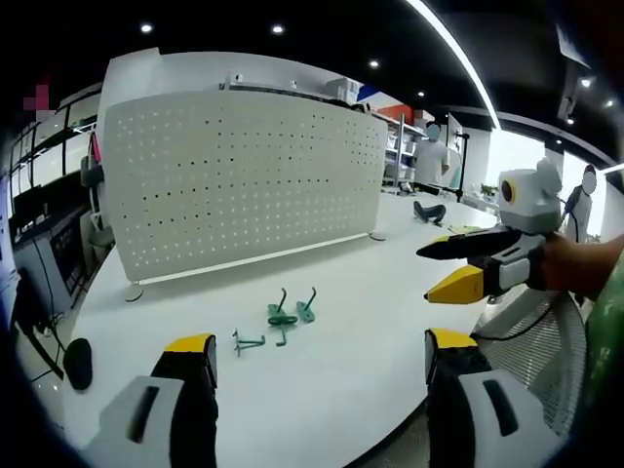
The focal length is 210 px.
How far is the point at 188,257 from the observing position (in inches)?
14.54

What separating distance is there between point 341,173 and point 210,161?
1.059 feet

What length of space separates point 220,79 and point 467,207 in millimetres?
3172

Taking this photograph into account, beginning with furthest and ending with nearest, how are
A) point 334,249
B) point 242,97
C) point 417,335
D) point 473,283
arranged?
1. point 334,249
2. point 242,97
3. point 417,335
4. point 473,283

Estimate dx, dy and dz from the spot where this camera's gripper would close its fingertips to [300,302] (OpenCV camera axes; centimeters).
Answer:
(-2.5, 5.6, 20.8)

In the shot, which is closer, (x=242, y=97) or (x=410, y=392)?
(x=410, y=392)

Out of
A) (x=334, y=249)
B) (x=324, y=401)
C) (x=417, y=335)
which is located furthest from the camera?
(x=334, y=249)

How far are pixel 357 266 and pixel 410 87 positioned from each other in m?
4.680

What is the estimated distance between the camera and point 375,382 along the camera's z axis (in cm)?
20.4

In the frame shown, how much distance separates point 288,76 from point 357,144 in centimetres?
286.5

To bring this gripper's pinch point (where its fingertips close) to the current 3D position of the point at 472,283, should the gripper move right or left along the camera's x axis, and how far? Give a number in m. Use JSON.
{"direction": "right", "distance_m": 0.115}

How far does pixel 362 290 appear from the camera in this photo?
1.281 ft

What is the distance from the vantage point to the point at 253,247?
1.479 feet

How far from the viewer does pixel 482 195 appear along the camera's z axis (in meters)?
2.812

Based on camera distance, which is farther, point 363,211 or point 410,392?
point 363,211

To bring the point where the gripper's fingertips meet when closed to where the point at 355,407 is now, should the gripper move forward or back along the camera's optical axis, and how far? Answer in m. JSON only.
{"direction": "forward", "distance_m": 0.049}

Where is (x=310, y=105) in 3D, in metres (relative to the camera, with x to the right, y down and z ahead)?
(-0.015, -0.298, 0.393)

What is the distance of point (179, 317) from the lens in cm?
26.9

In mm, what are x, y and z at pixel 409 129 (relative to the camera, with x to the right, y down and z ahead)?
(1863, -2201, 3412)

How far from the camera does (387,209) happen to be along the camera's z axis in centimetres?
102.7

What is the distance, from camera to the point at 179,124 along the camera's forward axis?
26.6 centimetres

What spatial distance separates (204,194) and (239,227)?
105 mm

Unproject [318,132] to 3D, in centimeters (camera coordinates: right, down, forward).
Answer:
(0.3, -24.6, 43.1)

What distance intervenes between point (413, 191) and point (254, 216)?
177.0 centimetres

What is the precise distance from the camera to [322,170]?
47.8 cm

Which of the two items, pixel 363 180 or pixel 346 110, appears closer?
pixel 346 110

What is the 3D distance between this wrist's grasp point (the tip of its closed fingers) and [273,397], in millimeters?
150
